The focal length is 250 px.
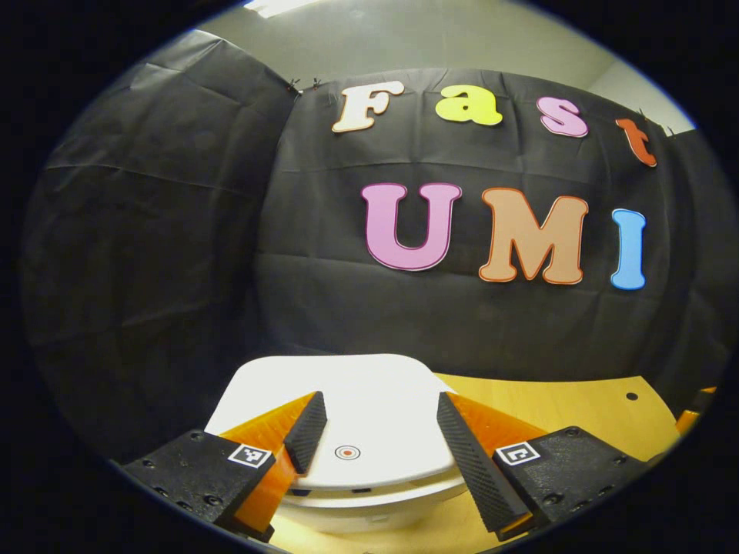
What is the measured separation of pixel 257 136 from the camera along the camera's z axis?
743 millimetres

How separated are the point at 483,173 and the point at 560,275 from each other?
1.466ft

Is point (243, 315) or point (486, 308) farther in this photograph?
point (243, 315)

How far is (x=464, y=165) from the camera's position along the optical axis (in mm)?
681

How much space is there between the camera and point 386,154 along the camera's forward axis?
774 mm

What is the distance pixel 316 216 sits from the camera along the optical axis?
88.0 cm

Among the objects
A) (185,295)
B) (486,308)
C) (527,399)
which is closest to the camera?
(527,399)

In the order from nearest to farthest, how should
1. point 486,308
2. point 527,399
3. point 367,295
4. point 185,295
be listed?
point 527,399 < point 185,295 < point 486,308 < point 367,295

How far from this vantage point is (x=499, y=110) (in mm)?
594

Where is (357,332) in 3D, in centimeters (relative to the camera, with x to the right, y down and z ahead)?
(-4.5, 23.4, 87.7)

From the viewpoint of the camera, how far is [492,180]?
651 mm

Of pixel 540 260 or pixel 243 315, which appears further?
pixel 243 315

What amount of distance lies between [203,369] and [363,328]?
607 millimetres

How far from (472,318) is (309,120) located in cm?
114.3

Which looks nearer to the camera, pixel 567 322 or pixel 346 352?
pixel 567 322

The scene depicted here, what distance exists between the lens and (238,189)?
2.415ft

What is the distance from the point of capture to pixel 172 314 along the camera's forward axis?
52.1cm

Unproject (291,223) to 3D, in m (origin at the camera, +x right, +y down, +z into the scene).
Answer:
(-0.311, -0.240, 0.911)

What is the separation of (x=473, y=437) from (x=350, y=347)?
0.848 meters

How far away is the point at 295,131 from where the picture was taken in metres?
0.890

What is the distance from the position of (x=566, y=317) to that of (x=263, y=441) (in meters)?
0.847

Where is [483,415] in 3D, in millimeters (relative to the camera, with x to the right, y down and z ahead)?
(62, 87, 104)

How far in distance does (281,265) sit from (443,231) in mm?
636
